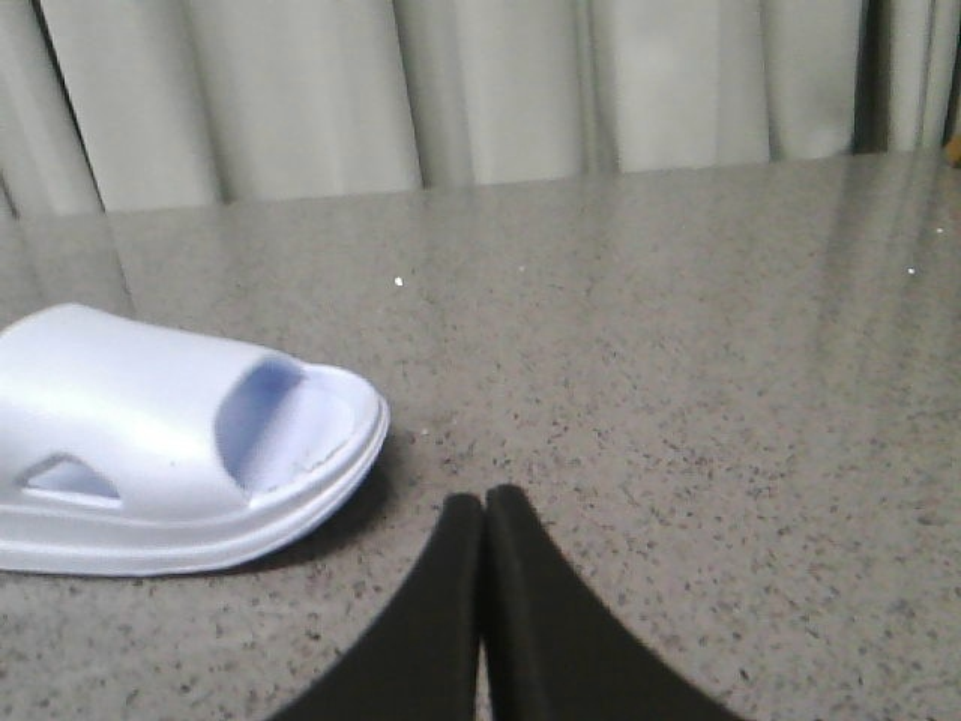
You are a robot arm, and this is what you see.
| the slipper seen at x=149, y=442 distance from lens (m) | 0.219 |
| left/right shift for the slipper seen at x=149, y=442 (m) | 0.099 to the left |
